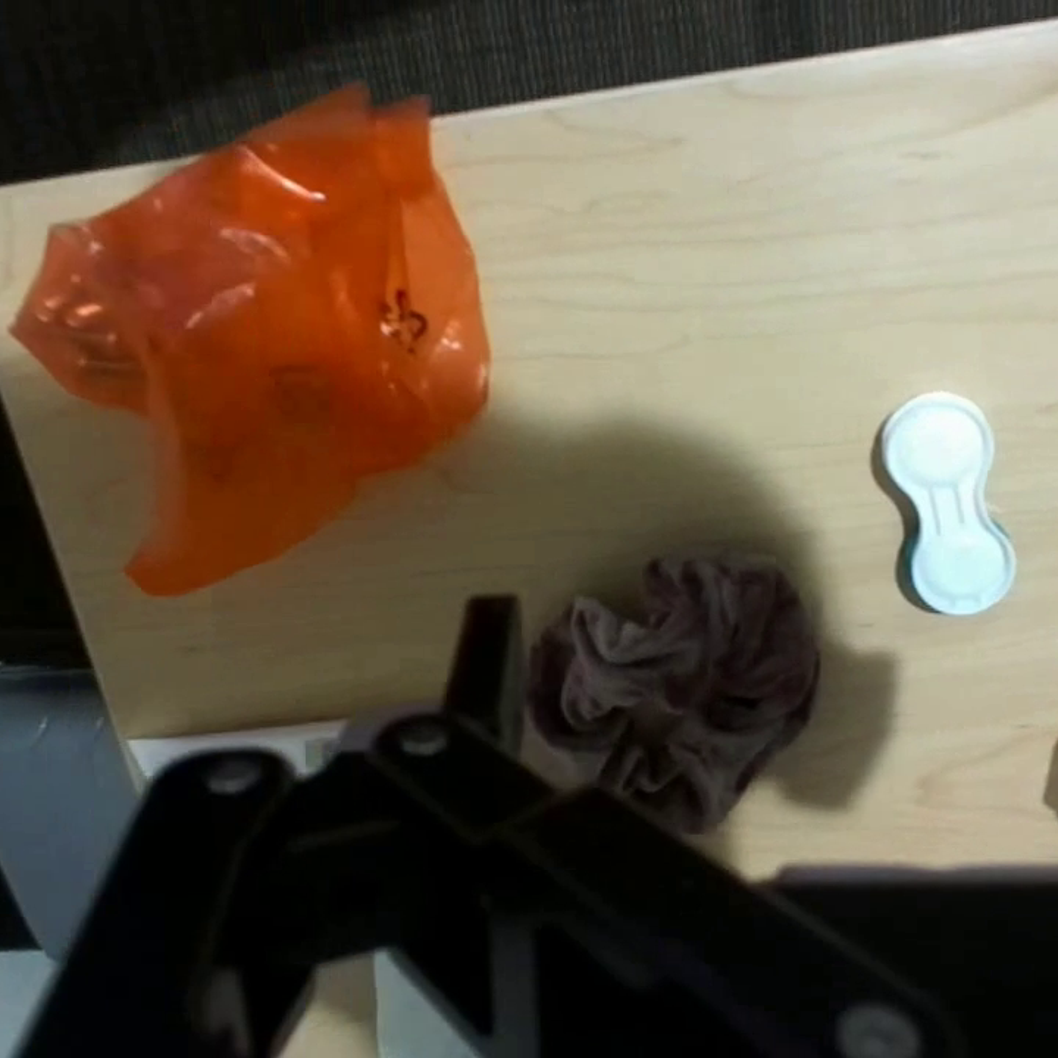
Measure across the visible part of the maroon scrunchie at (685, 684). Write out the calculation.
Physical size ≈ 7.2 cm
Edge pixels: (606, 604), (776, 755)
Size in pixels = √((776 − 606)² + (755 − 604)²) = 227 px
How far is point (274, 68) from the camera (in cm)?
101.3
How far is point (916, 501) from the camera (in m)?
0.316
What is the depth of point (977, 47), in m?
0.280
